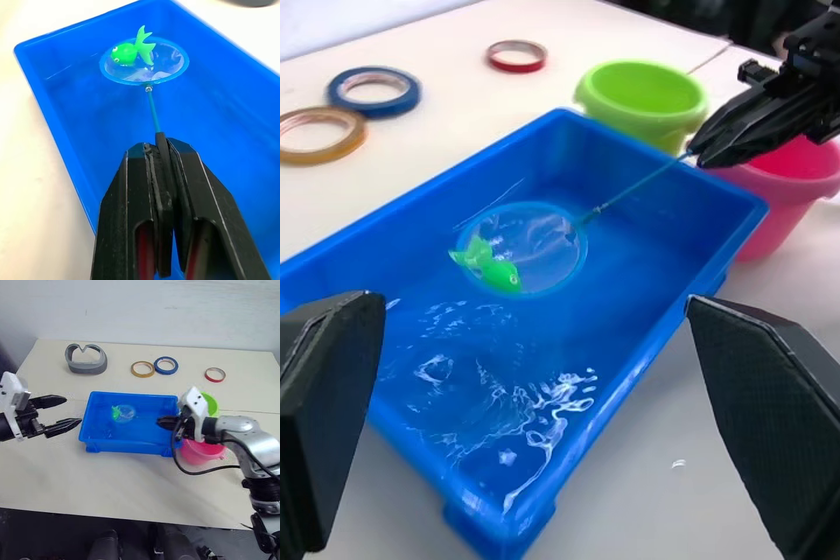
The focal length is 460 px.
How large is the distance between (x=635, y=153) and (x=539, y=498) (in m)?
0.282

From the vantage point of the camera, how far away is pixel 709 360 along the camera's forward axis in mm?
95

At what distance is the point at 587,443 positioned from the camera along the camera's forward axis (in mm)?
203

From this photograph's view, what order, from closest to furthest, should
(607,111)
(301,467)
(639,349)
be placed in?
(301,467), (639,349), (607,111)

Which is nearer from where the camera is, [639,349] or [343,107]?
[639,349]

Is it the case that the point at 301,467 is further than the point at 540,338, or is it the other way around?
the point at 540,338

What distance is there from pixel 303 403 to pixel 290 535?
20 mm

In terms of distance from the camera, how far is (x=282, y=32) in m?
0.588

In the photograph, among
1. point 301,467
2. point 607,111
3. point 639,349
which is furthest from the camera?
point 607,111

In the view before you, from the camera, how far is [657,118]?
1.287 ft

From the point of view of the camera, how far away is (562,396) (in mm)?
279

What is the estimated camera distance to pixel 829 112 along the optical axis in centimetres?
24.9

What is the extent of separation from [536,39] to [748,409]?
776mm

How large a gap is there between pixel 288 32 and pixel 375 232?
0.503 m

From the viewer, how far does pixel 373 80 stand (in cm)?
57.7

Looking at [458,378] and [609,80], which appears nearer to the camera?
[458,378]

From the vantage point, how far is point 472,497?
18.0cm

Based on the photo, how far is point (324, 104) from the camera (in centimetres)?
52.7

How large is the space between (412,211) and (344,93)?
13.70 inches

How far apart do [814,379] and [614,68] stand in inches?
17.82

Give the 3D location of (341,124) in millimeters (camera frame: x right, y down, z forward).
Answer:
(-251, -178, 505)

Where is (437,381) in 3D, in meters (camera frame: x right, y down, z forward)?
(-0.074, 0.062, 0.273)

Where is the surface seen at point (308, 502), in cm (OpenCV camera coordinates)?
(-3.5, 3.1, 6.1)
